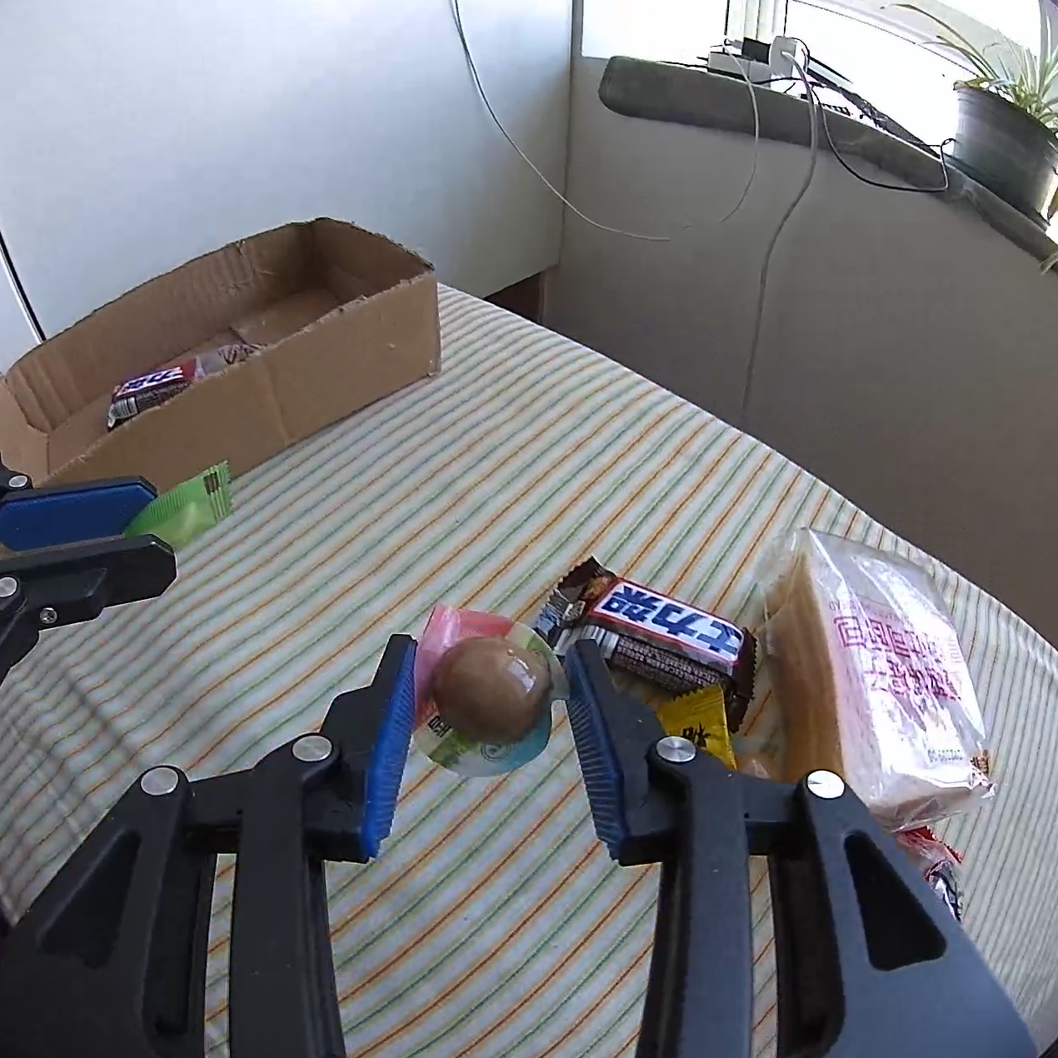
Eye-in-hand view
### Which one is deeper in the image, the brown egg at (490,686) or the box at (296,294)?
The box, I'd say.

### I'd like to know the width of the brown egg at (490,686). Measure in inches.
Maybe 1.0 inches.

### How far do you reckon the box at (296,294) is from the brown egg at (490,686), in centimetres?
Around 34.4 centimetres.

